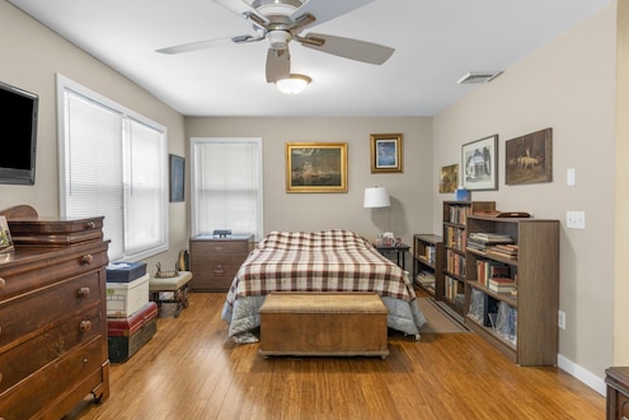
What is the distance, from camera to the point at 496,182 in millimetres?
3662

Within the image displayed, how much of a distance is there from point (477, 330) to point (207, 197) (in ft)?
12.9

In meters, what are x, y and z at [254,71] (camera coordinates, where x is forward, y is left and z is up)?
(3.44, 0.57, 1.32)

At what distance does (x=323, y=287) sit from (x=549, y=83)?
2472mm

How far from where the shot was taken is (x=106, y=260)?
88.4 inches

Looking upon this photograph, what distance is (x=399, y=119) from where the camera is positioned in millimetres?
5417

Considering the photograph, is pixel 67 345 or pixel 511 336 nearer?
pixel 67 345

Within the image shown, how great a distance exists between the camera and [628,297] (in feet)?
7.43

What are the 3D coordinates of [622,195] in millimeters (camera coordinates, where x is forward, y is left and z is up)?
(2247, -1897, 91)

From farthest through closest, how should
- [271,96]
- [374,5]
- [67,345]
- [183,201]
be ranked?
[183,201]
[271,96]
[374,5]
[67,345]

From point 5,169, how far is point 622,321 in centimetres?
377

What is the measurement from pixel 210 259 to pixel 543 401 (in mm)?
3908

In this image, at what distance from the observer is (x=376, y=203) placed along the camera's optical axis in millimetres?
4960

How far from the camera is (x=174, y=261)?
16.0 feet

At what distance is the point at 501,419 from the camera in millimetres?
2111

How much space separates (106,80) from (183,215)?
7.72 ft

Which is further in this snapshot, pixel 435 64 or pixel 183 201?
pixel 183 201

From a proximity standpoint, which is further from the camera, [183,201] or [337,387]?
[183,201]

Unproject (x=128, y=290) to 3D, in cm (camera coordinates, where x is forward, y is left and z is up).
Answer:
(291, 150, -65)

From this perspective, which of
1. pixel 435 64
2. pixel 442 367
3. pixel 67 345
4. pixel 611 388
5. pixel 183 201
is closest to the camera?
pixel 611 388

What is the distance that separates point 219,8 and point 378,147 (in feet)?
11.5

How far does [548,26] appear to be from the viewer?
256 cm

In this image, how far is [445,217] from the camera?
4.50 meters
